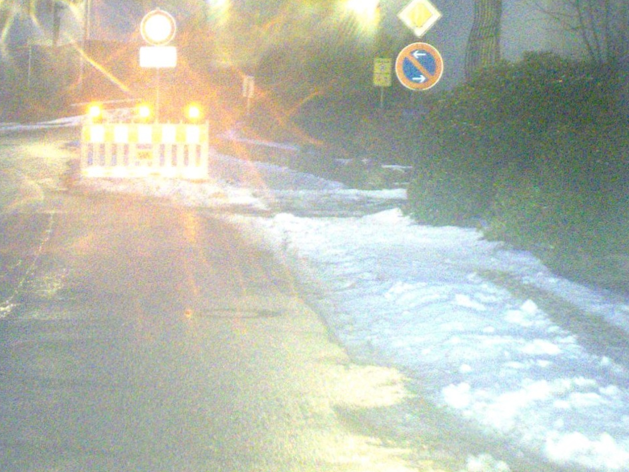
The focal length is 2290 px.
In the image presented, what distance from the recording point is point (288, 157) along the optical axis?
38.4 meters

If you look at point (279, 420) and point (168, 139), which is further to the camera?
point (168, 139)

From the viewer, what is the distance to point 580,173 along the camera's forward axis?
2103 cm

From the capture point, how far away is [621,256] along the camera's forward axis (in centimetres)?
2064

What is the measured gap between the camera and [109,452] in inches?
415

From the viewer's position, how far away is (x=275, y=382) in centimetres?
1329

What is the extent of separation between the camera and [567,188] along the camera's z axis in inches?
841

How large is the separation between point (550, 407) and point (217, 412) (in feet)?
5.61

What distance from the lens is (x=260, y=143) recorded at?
1514 inches

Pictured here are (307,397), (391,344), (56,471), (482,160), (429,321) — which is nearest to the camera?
(56,471)

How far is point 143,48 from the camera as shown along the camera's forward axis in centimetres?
3837

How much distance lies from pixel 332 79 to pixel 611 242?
59.2 feet

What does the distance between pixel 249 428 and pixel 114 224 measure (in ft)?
88.4

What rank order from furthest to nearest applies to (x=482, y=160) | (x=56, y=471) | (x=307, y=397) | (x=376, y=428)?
1. (x=482, y=160)
2. (x=307, y=397)
3. (x=376, y=428)
4. (x=56, y=471)

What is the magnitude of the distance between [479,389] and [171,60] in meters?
26.3

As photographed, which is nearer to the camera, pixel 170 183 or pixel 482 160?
pixel 482 160

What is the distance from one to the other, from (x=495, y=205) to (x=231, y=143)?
13.1 metres

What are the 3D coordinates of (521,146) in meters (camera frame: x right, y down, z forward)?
(2.27, -0.97, 25.12)

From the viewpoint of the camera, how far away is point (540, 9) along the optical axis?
34234mm

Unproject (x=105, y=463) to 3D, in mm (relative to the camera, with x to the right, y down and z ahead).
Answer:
(-929, 1004, 10147)

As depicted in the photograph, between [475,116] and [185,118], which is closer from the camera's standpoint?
[475,116]

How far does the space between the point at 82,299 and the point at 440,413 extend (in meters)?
26.6

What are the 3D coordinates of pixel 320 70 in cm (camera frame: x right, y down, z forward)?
(12, -321, 4464)
